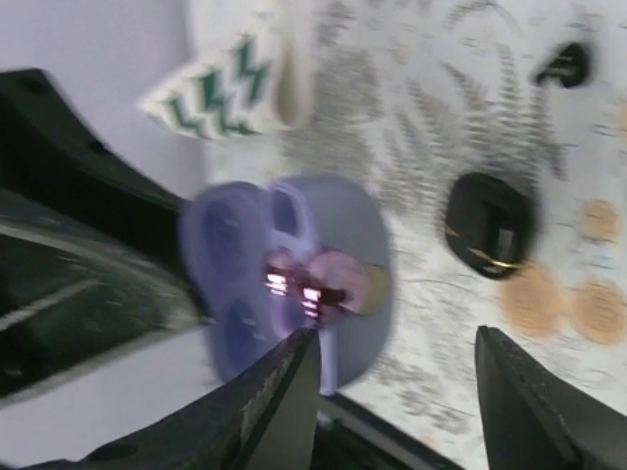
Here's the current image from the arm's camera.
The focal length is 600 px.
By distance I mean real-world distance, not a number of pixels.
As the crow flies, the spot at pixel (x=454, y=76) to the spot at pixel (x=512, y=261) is 0.105 m.
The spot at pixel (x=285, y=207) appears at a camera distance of 0.164 m.
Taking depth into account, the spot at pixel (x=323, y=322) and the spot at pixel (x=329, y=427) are 0.351 m apart.
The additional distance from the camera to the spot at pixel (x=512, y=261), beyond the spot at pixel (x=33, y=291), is 0.069 m.
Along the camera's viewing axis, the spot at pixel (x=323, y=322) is 0.163 m out.
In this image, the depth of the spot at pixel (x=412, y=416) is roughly 0.382 m.
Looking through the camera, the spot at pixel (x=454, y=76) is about 0.308 m away.
